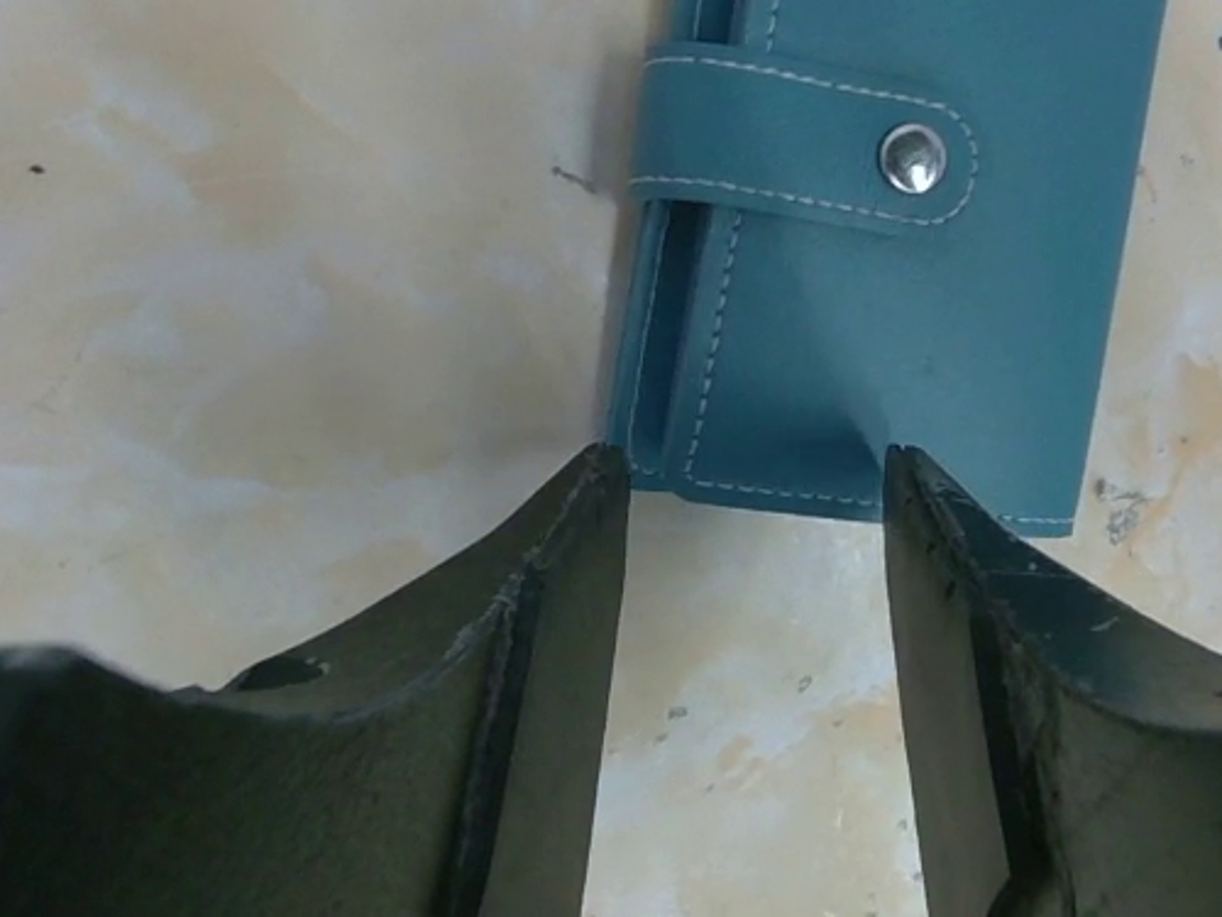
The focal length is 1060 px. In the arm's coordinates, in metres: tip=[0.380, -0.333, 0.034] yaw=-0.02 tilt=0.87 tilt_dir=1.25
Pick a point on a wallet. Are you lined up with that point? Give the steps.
Wallet: at (898, 81)
Going straight down, the gripper lands at: (753, 474)
Offset right in the picture ≈ 0.018 m
Offset up in the picture ≈ 0.054 m
Picture right, in the arm's axes = (cos(yaw), sin(yaw)) = (cos(-0.02), sin(-0.02)) = (1.000, -0.020)
Picture up, in the arm's axes = (-sin(yaw), cos(yaw)) = (0.020, 1.000)
Move = offset right × picture right + offset up × picture up = 0.018 × (1.000, -0.020) + 0.054 × (0.020, 1.000) = (0.019, 0.054) m
Goal = tip + move = (0.380, -0.333) + (0.019, 0.054) = (0.399, -0.279) m
Length of the move = √(0.019² + 0.054²) = 0.057 m
Lined up (within 0.02 m)? 0.057 ≥ 0.02, so no
